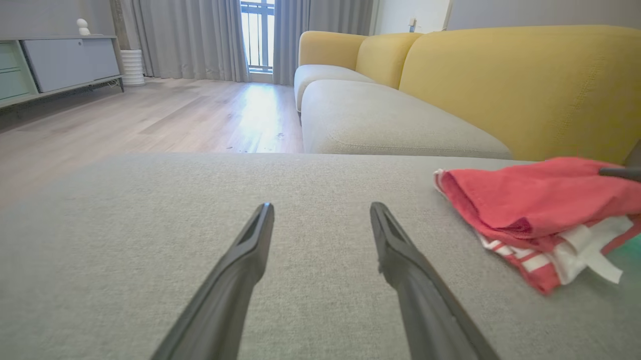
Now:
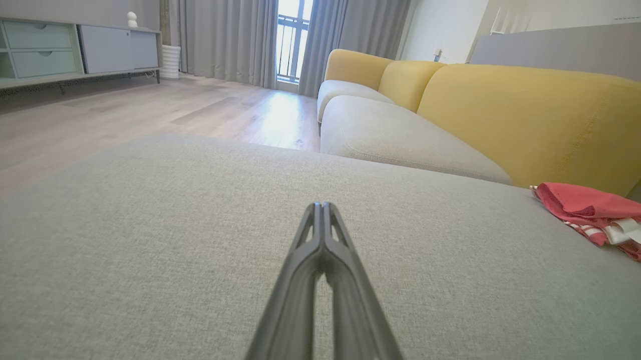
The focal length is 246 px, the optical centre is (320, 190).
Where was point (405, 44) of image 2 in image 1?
[377, 18]
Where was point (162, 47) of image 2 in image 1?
[120, 52]
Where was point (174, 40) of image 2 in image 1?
[133, 43]
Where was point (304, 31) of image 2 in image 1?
[270, 16]
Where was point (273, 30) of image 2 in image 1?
[238, 20]
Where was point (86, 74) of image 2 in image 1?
[40, 93]
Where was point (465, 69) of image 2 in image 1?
[445, 37]
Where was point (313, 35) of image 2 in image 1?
[280, 19]
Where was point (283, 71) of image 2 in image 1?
[254, 61]
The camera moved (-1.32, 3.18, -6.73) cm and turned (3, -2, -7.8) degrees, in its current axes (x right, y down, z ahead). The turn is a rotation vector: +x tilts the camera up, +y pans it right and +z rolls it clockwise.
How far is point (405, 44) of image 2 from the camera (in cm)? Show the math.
Match in image 1: (377, 18)
Lens distortion: small
With the camera's turn undone = (377, 18) rotated by (-3, 2, 7.8) degrees = (406, 44)
Shift in x = 406 - 405 = 1 px, too small to triangulate
Estimated depth: about 303.5 cm
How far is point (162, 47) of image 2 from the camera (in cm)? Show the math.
Match in image 1: (120, 52)
Lens distortion: too large to triangulate
Estimated depth: about 252.5 cm
